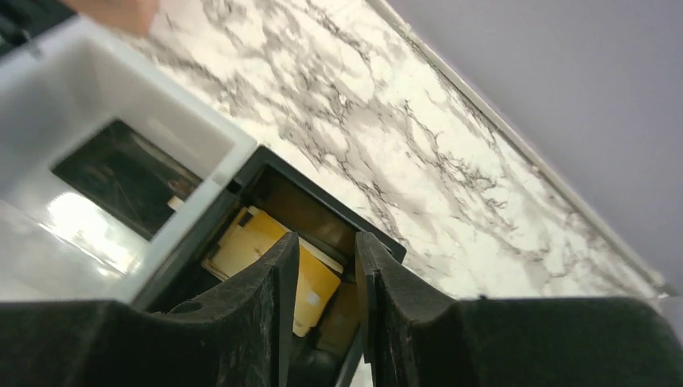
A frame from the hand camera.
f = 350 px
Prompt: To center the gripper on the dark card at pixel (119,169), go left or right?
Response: left

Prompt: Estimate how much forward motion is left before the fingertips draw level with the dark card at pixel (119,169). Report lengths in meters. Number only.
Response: 0.089

